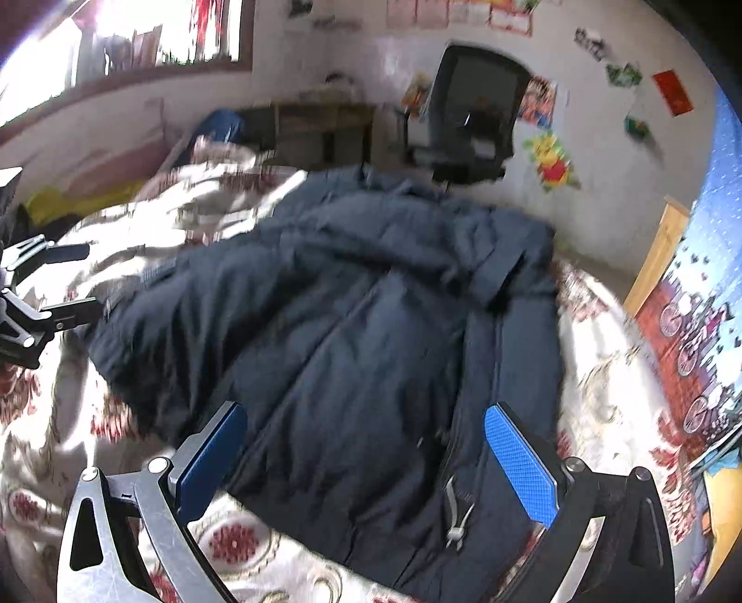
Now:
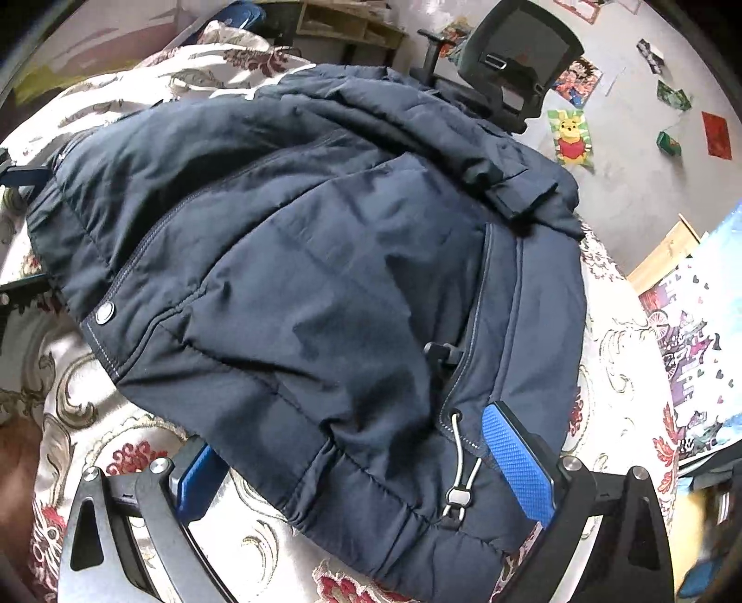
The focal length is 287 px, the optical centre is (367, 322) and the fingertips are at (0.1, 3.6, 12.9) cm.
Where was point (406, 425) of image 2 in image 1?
[410, 497]
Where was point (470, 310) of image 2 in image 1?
[455, 399]
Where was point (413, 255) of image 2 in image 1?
[400, 379]
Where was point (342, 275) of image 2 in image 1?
[352, 412]
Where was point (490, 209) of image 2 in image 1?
[468, 300]
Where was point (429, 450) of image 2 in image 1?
[430, 508]
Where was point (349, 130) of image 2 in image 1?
[342, 259]
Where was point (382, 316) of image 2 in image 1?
[383, 433]
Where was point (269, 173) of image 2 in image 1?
[290, 325]
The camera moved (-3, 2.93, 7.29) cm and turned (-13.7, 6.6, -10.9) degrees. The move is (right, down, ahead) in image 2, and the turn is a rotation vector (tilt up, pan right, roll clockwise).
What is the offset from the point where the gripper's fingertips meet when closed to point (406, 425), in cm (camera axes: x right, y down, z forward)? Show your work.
Same point in image 1: (410, 497)
Lens distortion: noticeable, but triangulation still works here
Corrected for the turn = (410, 497) rotated by (13.7, -6.6, 10.9) degrees = (350, 415)
Disparity in x = 350 - 406 = -56 px
Pixels from centre = 350 - 367 = -17 px
Depth = (focal length * move right - pixels from centre * move ahead) / disparity = (287 * (-3) - (-17) * 7.29) / (-56) = (-861 - (-123.93)) / (-56) = -737.07 / (-56) = 13.2 cm
Right of the camera: about 1.9 cm
Down from the camera: about 5.0 cm
Offset = (right, down, depth) - fingertips = (1.9, 5.0, 13.2) - (0.1, 3.6, 12.9) = (1.8, 1.4, 0.3) cm
Between the fingers? maybe
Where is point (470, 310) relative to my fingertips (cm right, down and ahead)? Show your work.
Same point in image 1: (455, 399)
Lens distortion: small
Corrected for the turn = (455, 399) rotated by (13.7, -6.6, 10.9) degrees = (409, 339)
Disparity in x = 409 - 470 = -61 px
Pixels from centre = 409 - 367 = 42 px
Depth = (focal length * move right - pixels from centre * move ahead) / disparity = (287 * (-3) - 42 * 7.29) / (-61) = (-861 - 306.18) / (-61) = -1167.18 / (-61) = 19.1 cm
Right of the camera: about 7.2 cm
Down from the camera: about -0.8 cm
Offset = (right, down, depth) - fingertips = (7.2, -0.8, 19.1) - (0.1, 3.6, 12.9) = (7.1, -4.4, 6.2) cm
Between the fingers? no
